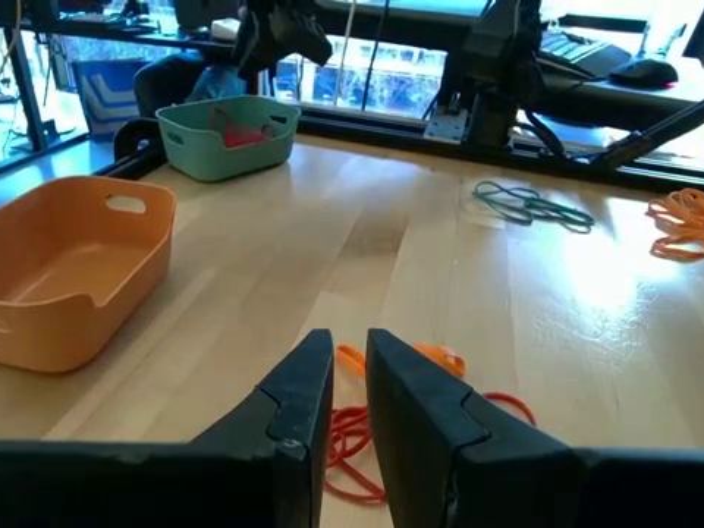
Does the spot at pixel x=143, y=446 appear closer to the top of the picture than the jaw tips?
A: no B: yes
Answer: A: no
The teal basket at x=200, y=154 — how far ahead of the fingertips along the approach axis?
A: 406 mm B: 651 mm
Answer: A: 406 mm
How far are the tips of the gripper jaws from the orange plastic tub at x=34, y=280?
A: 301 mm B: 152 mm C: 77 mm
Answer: A: 301 mm
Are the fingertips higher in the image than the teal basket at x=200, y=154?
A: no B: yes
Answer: A: no
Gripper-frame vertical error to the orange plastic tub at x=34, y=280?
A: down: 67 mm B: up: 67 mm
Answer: A: down: 67 mm
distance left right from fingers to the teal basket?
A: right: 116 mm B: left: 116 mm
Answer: B: left: 116 mm
